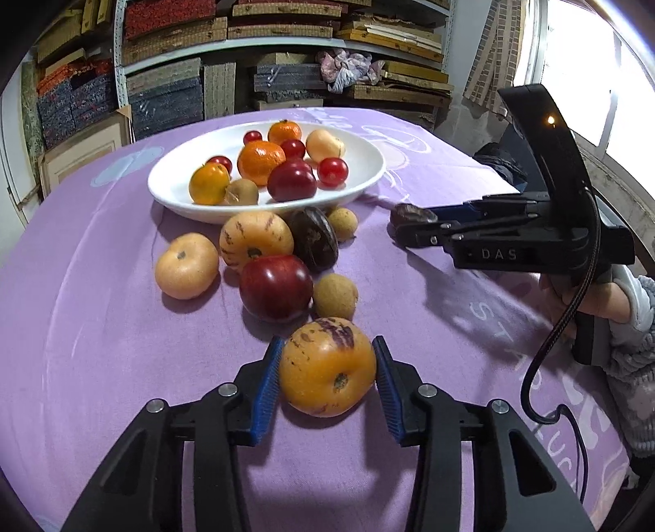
Suppose a pointer is wrongly resting on the peach-coloured fruit at (x=186, y=266) instead of the dark fruit at (x=313, y=244). To fix it, should it slide left or right in the picture?
a: right b: left
-> a
To guard the peach-coloured fruit at (x=186, y=266) against a sideways collision with the dark fruit at (x=313, y=244), on which side of the peach-coloured fruit at (x=186, y=266) should a bumper go, left or right?
a: right b: left
-> a
